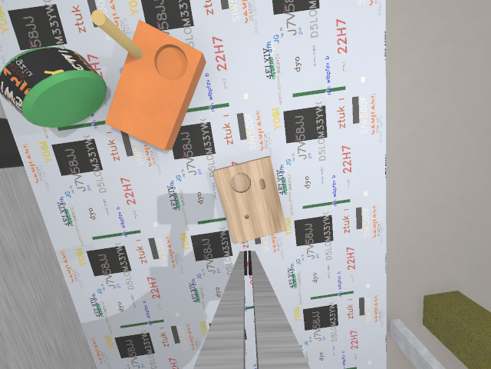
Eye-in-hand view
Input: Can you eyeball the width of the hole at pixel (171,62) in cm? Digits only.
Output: 4
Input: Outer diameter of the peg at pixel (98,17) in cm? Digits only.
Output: 1
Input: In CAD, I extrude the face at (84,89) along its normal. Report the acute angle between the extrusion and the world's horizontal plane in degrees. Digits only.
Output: 0
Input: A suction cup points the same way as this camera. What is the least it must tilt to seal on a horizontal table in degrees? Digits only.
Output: 11
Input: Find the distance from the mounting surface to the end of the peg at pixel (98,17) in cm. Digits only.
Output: 7
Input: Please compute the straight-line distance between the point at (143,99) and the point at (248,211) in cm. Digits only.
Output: 19
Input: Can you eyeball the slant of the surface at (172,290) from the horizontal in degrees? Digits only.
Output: 0
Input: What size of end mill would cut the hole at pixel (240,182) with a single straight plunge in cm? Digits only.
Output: 3
